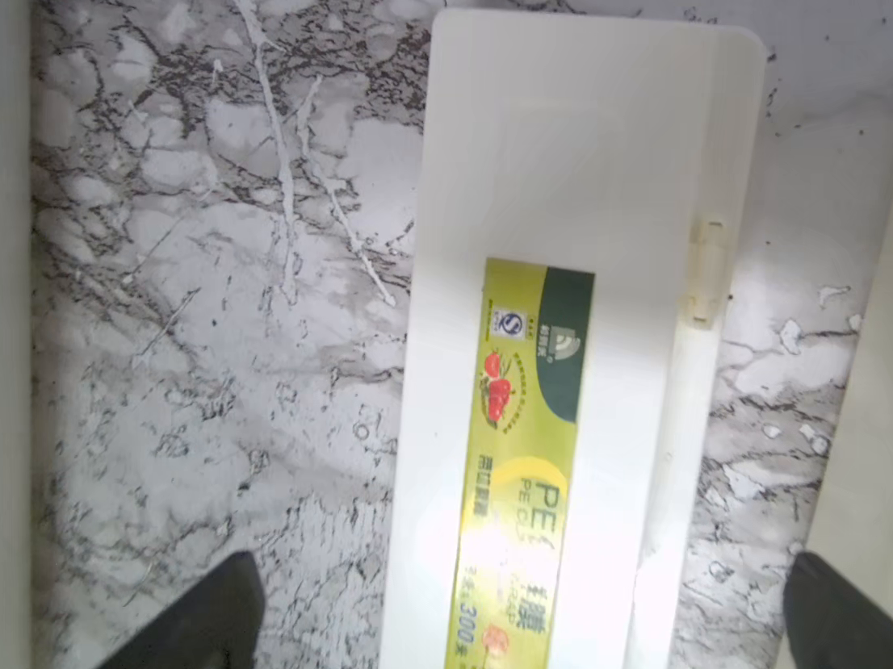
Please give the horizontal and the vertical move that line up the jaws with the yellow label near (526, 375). Adjust 0.2 cm to the left and 0.7 cm up.
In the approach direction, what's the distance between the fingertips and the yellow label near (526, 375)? 5.2 cm.
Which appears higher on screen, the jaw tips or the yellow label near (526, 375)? The yellow label near (526, 375) is higher in the image.
